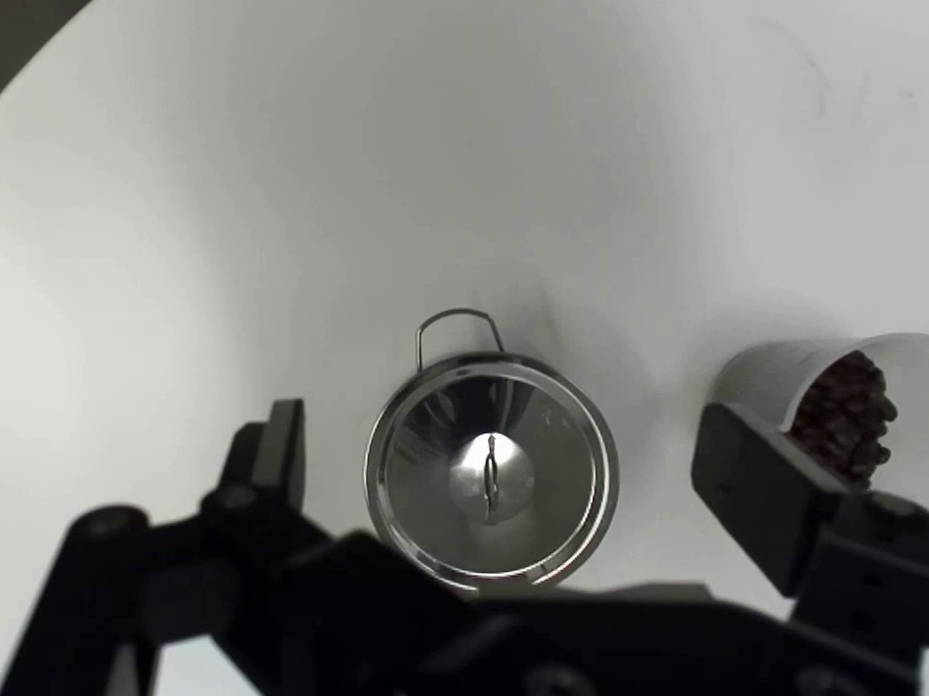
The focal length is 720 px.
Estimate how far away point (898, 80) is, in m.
0.34
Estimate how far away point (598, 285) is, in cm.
35.3
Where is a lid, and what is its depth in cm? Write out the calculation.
Pixel: (490, 455)
Endpoints: (394, 397), (595, 544)
Size in the image = √((595 − 394)² + (544 − 397)²) = 249 px
Physical size ≈ 10.1 cm
Depth = focal length × physical size ÷ size in the image = 720 × 10.1 ÷ 249 = 29.2 cm
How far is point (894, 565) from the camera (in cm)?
9.5
